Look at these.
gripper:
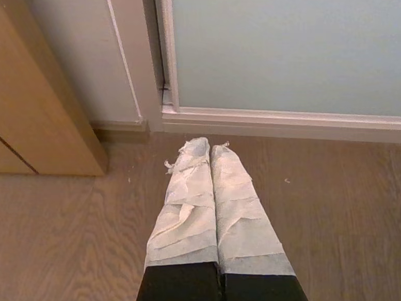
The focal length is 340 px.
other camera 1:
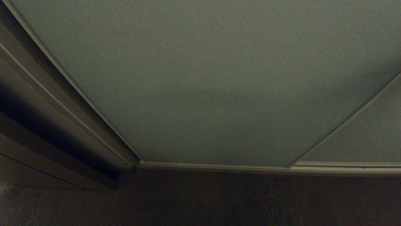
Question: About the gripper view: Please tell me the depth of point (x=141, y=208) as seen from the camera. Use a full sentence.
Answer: The estimated depth of point (x=141, y=208) from the camera is 743 millimeters.

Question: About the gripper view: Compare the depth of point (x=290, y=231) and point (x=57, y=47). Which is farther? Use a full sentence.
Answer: Of point (x=290, y=231) and point (x=57, y=47), the more distant from the viewpoint is point (x=290, y=231).

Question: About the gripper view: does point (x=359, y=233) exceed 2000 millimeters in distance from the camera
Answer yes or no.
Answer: No.

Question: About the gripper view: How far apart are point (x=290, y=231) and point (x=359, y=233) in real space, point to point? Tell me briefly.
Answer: Straight-line distance, point (x=290, y=231) to point (x=359, y=233): 148 millimeters.

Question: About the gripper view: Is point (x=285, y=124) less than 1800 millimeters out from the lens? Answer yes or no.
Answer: Yes.

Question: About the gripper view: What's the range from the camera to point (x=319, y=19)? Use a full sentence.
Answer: The camera is separated from point (x=319, y=19) by 535 millimeters.

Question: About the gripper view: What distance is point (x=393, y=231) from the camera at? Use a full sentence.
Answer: The camera is separated from point (x=393, y=231) by 741 millimeters.

